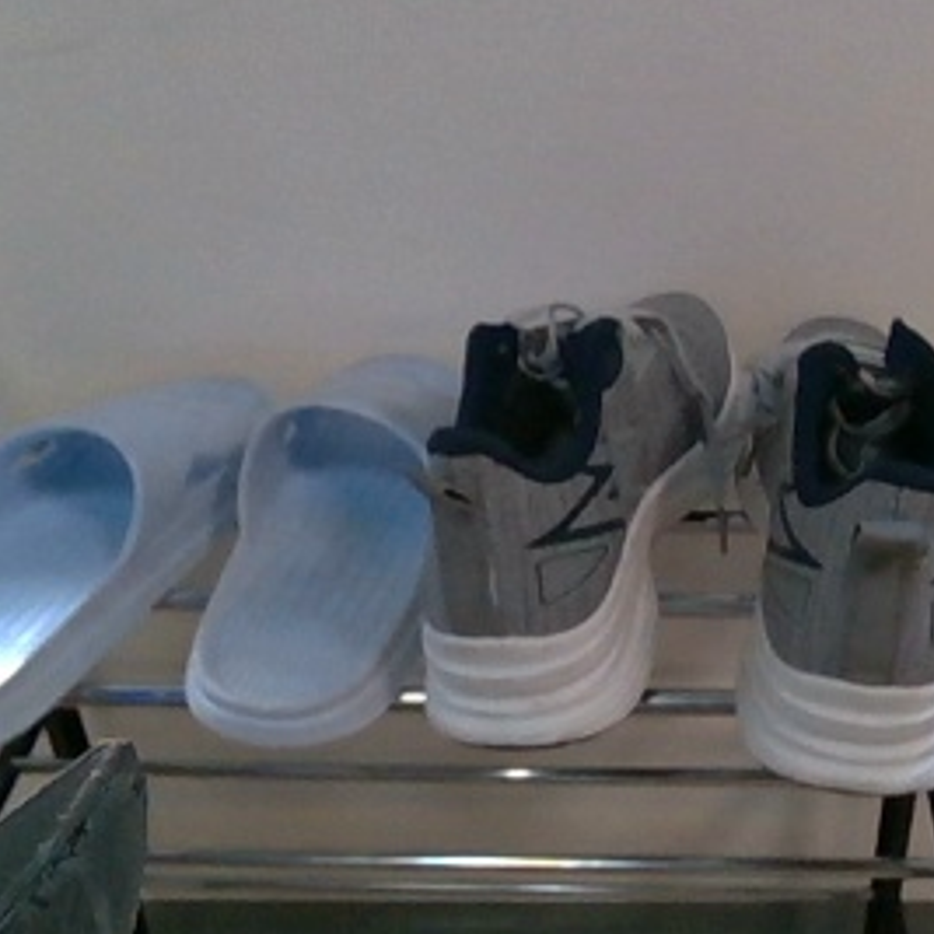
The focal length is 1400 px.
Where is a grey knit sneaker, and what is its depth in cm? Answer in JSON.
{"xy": [578, 449], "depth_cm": 44.0}
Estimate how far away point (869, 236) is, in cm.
61.7
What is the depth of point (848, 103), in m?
0.583
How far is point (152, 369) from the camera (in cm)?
67.2
